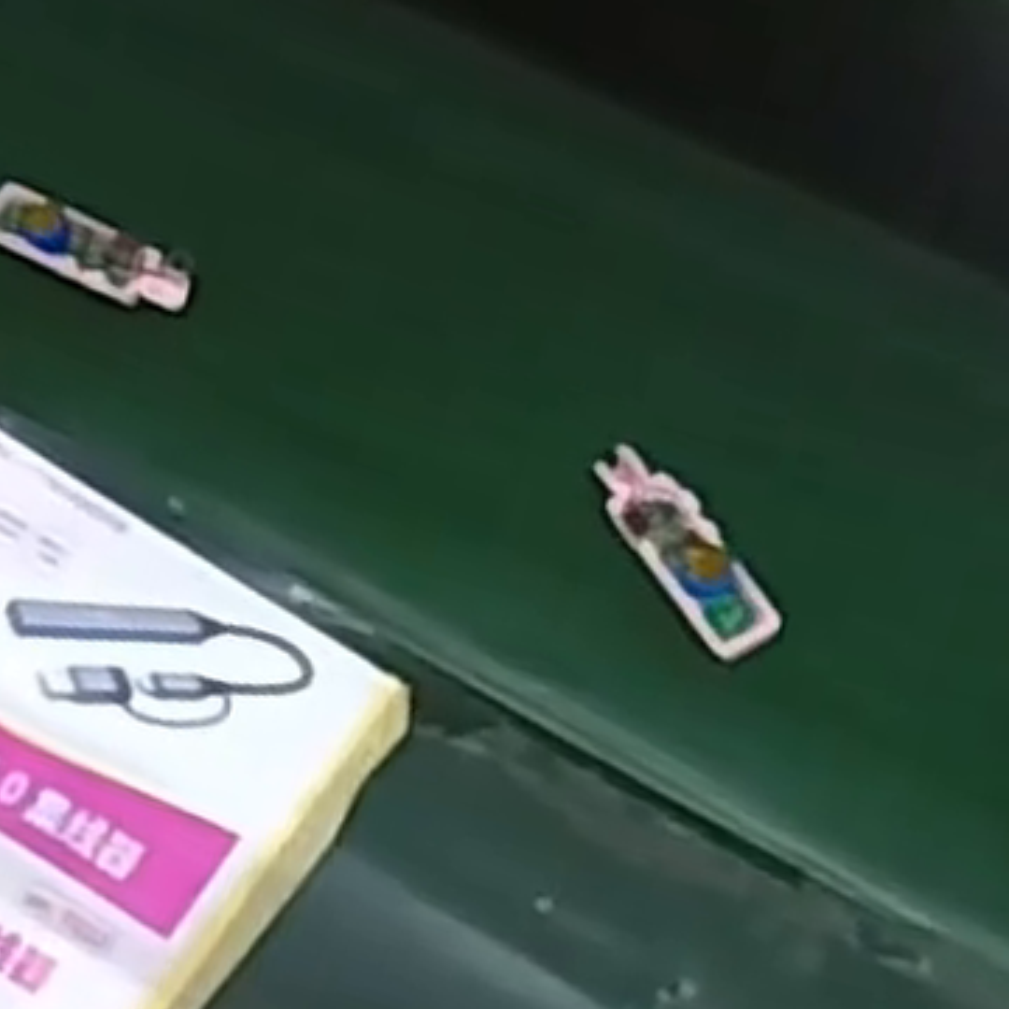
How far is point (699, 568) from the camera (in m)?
0.43
